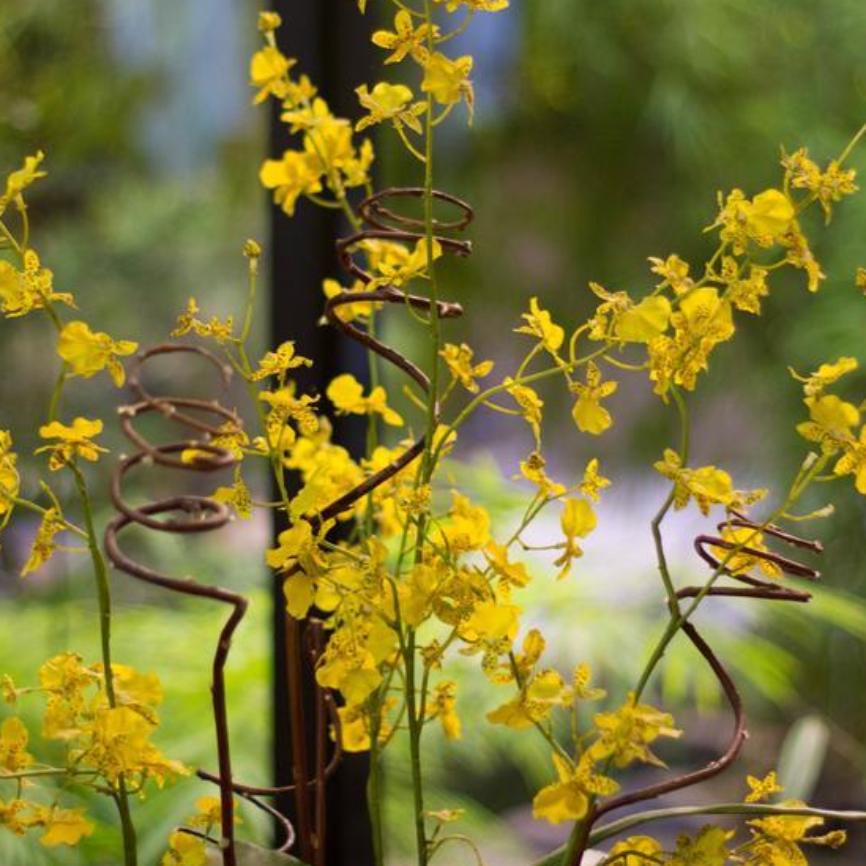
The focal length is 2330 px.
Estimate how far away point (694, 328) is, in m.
0.76
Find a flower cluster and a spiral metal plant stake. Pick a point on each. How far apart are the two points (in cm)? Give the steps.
Flower cluster: at (8, 746), depth ≈ 78.9 cm
Spiral metal plant stake: at (366, 338), depth ≈ 84.9 cm
Offset across the image ≈ 18.3 cm
Depth offset = 84.9 - 78.9 = 6.0 cm
Total distance = √(offset across the image² + depth offset²) = √(18.3² + 6.0²) = 19.3 cm
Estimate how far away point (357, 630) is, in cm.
77.6
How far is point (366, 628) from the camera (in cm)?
77.3
